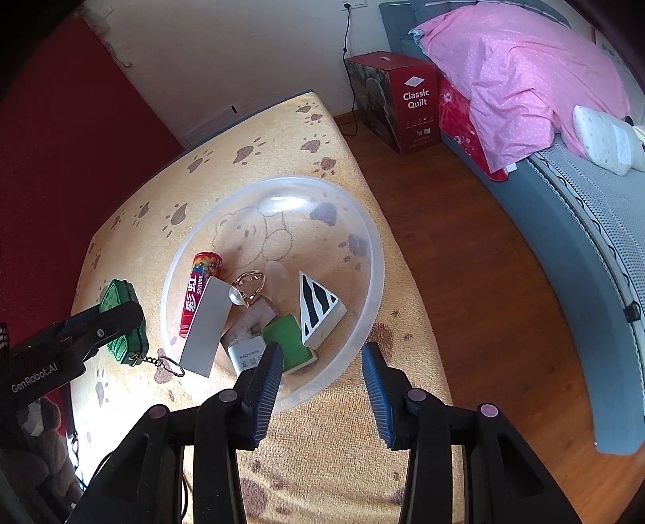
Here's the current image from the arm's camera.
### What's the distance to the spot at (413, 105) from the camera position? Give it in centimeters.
94.7

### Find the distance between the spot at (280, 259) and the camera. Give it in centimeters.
24.0

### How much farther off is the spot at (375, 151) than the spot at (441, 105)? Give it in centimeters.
34.4

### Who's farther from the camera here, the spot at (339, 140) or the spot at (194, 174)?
spot at (194, 174)

